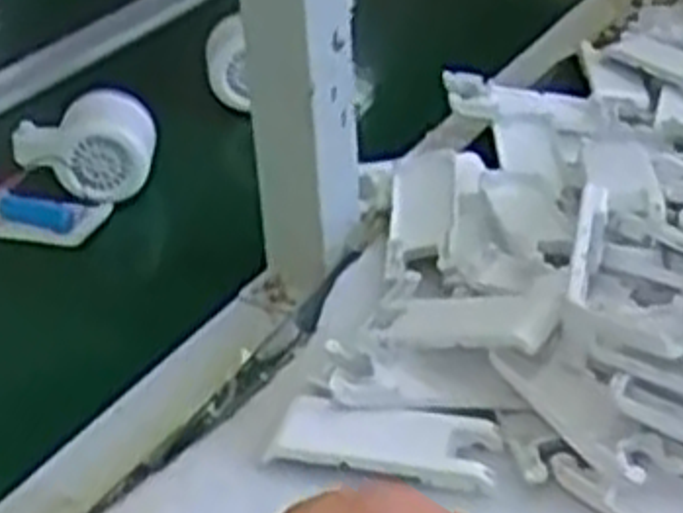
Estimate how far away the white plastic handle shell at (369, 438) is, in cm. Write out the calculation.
Opposite edges: (268, 442), (494, 476)
Actual size ≈ 10.2 cm
Size in the image = √((494 - 268)² + (476 - 442)²) = 229 px
Focal length ≈ 1310 px
Depth = focal length · actual size / size in the image = 1310 · 10.2 / 229 = 58.3 cm
